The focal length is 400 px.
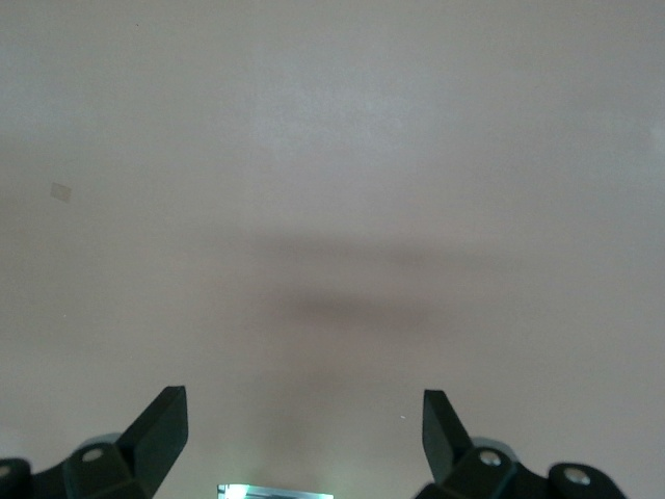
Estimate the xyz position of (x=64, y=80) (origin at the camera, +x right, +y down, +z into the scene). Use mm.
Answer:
(-377, -238, 556)

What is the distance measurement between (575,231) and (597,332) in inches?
6.41

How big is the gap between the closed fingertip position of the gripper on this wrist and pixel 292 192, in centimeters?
44.0

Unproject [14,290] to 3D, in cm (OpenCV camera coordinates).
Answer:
(-50.1, 6.2, 62.1)

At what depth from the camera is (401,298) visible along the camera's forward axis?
60.3 centimetres

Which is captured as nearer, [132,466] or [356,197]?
[132,466]

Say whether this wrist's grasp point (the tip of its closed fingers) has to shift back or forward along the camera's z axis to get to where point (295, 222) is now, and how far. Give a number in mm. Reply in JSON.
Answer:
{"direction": "forward", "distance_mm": 421}

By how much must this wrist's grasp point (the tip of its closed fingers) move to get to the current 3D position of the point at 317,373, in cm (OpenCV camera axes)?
(-1.7, 13.3, 46.8)

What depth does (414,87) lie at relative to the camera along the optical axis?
0.543 m

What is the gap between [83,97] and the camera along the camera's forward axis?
1.835 ft

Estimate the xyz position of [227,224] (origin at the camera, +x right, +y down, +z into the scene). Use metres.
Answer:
(-0.158, -0.040, 0.589)

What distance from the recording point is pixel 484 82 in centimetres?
53.8

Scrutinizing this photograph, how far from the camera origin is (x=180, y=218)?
59.0 centimetres

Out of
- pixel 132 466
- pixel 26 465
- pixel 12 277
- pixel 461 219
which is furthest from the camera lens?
pixel 12 277

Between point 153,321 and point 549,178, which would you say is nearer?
point 549,178

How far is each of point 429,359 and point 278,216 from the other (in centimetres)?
31.7

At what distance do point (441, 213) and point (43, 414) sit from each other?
721mm

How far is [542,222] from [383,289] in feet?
0.811

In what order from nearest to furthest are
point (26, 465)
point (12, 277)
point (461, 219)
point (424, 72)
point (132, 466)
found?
1. point (132, 466)
2. point (26, 465)
3. point (424, 72)
4. point (461, 219)
5. point (12, 277)

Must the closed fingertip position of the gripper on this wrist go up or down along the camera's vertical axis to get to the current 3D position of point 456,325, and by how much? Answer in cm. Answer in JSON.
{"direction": "down", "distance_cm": 5.4}

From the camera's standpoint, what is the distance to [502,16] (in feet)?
1.711

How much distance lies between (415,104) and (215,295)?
40.1 centimetres

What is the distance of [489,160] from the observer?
55.9 cm

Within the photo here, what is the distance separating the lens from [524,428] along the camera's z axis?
2.100ft

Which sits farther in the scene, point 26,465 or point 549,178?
point 549,178

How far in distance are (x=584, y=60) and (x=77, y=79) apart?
69.1 centimetres

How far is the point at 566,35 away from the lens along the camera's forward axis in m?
0.524
